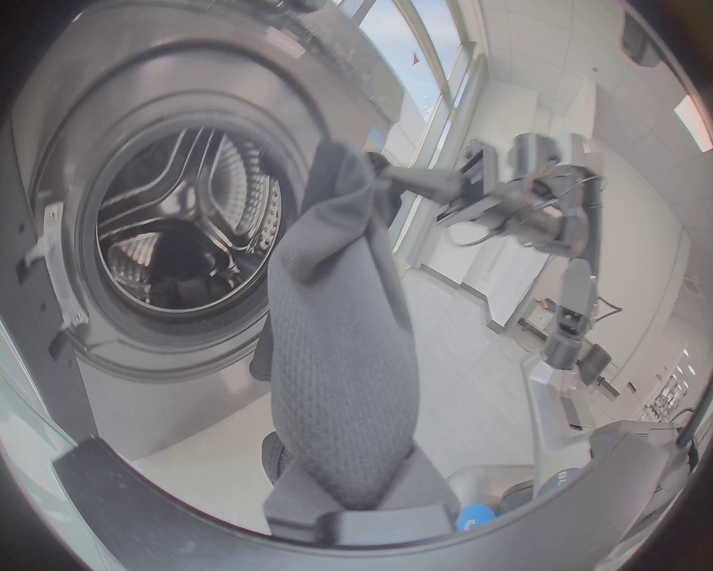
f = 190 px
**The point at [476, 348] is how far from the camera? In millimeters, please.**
1165 mm

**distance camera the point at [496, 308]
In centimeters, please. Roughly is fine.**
162 cm

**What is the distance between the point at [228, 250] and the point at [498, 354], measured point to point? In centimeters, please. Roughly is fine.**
170 cm

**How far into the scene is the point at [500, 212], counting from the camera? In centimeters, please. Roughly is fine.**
14 cm

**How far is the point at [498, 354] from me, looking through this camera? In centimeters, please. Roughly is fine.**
118 cm

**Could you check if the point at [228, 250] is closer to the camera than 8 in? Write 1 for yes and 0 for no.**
0

